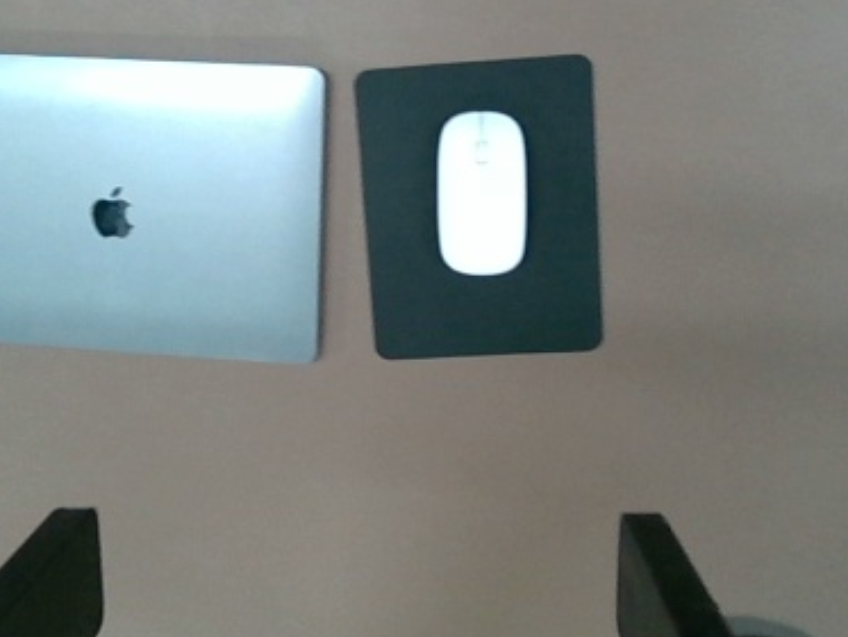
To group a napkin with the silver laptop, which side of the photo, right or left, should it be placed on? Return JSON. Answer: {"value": "left"}
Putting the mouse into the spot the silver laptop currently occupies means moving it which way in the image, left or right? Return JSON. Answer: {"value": "left"}
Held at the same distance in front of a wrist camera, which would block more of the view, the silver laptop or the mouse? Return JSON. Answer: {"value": "the silver laptop"}
